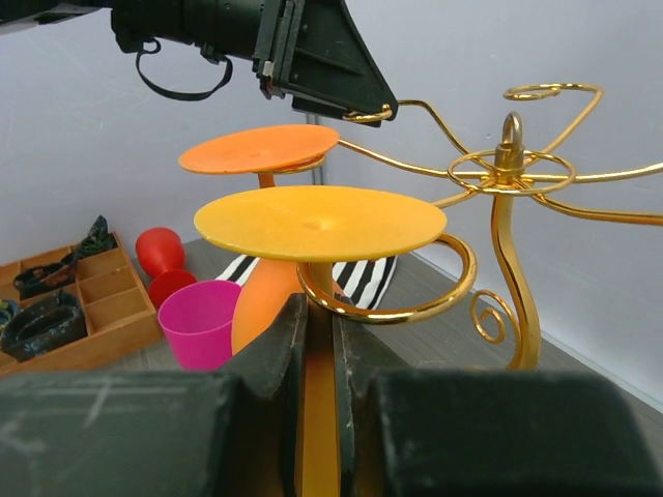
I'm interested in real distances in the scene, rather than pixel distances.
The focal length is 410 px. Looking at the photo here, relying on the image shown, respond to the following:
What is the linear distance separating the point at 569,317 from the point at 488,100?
0.303 m

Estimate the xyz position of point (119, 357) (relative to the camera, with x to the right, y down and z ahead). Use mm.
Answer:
(-290, 147, 569)

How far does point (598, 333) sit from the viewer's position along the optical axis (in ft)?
1.623

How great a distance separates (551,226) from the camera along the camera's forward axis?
50.8cm

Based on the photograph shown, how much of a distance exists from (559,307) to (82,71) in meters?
0.848

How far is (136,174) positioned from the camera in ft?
2.660

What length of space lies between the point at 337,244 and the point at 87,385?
80 mm

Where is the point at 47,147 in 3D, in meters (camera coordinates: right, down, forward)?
(-0.500, -0.189, 0.721)

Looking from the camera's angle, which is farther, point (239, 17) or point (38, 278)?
point (38, 278)

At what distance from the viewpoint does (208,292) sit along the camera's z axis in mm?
418

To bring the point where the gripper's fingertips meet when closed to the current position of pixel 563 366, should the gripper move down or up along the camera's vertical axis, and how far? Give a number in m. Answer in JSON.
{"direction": "down", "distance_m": 0.118}

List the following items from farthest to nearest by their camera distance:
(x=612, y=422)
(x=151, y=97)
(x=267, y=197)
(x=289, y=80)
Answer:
1. (x=151, y=97)
2. (x=289, y=80)
3. (x=267, y=197)
4. (x=612, y=422)

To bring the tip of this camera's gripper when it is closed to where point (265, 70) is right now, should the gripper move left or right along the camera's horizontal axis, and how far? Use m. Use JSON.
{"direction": "left", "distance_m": 0.035}

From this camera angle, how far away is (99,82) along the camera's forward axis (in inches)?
28.42

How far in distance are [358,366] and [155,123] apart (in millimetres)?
836

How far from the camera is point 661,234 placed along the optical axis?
404mm

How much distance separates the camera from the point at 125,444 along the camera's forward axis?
1.21 inches

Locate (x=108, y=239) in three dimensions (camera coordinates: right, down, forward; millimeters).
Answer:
(-419, -26, 778)

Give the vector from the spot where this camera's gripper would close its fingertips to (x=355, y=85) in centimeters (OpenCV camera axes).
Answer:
(2.1, -12.6, 11.2)

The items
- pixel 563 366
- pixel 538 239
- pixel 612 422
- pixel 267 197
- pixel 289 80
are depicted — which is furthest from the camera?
pixel 538 239

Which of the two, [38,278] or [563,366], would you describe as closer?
[563,366]

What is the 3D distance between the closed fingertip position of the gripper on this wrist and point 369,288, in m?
0.506

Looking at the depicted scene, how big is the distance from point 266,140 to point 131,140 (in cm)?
69.6

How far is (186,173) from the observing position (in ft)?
2.813

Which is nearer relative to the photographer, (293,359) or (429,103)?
(293,359)

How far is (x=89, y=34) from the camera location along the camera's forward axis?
0.689 m

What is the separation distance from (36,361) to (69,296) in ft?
0.333
